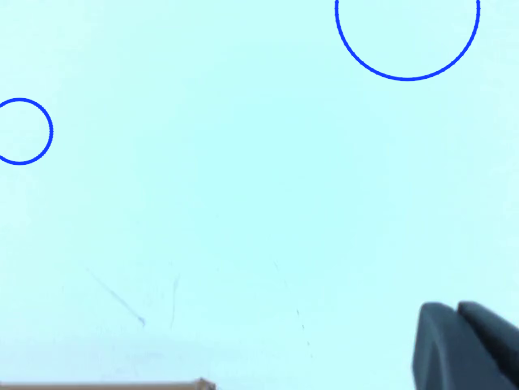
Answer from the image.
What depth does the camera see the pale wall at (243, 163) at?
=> 621 millimeters
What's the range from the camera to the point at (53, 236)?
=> 625 millimeters
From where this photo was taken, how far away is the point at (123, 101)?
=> 611 millimeters
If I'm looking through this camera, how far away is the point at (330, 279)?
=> 638 millimeters
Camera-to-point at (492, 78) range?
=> 616 millimeters
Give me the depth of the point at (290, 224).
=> 631 millimeters
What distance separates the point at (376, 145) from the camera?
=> 619 millimeters
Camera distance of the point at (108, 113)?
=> 613 millimeters
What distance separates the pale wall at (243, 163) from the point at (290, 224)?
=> 99 millimeters
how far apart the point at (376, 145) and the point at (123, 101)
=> 321 millimeters
